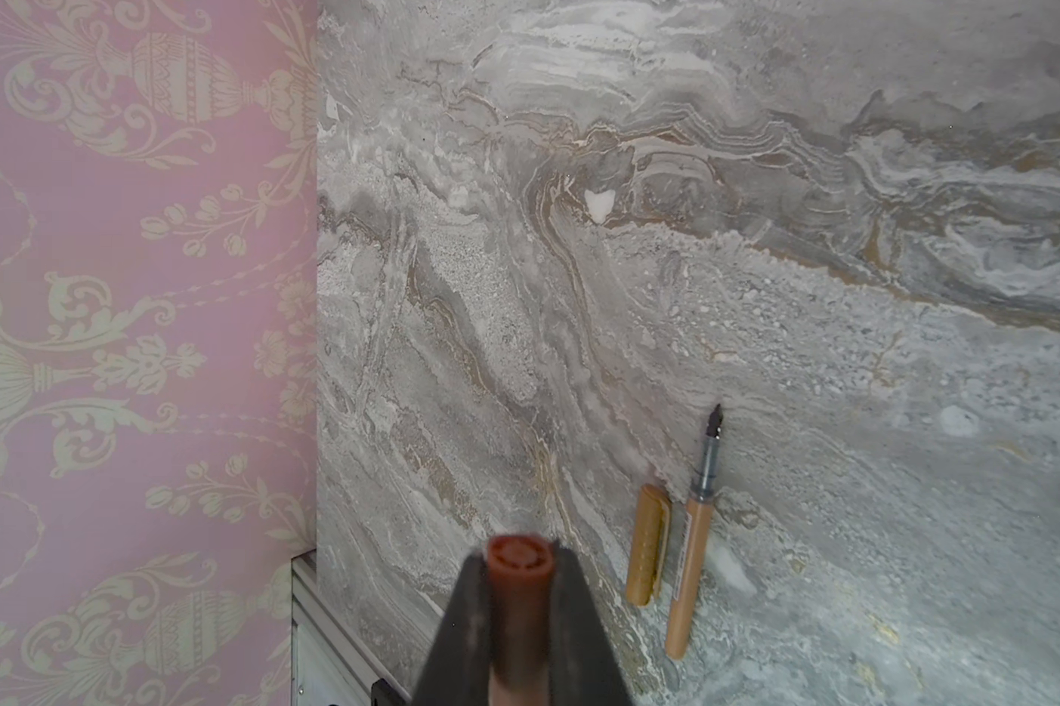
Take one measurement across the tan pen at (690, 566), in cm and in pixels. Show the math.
Actual size: about 12.2 cm
Edges: (676, 659), (715, 407)
Size in pixels = sqrt((715 - 676)^2 + (659 - 407)^2) = 255 px
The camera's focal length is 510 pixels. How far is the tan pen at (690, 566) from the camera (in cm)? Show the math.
Depth = focal length * actual size / size in pixels = 510 * 12.2 / 255 = 24.4 cm
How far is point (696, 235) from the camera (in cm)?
24.8
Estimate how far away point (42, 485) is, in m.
0.47
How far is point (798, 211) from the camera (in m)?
0.21
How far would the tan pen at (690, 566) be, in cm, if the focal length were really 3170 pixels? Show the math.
Depth = focal length * actual size / size in pixels = 3170 * 12.2 / 255 = 151.7 cm
